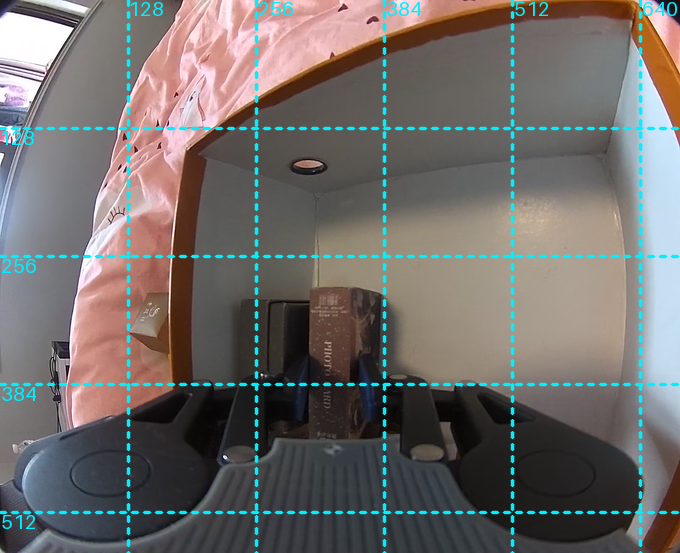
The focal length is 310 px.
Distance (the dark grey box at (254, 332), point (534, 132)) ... 18 cm
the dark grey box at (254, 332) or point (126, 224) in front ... the dark grey box at (254, 332)
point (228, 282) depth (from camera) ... 18 cm
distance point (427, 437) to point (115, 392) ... 39 cm
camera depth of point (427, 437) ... 6 cm
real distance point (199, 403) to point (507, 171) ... 19 cm
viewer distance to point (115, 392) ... 30 cm
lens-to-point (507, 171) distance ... 16 cm
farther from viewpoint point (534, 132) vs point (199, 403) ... point (534, 132)
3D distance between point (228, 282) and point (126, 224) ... 29 cm
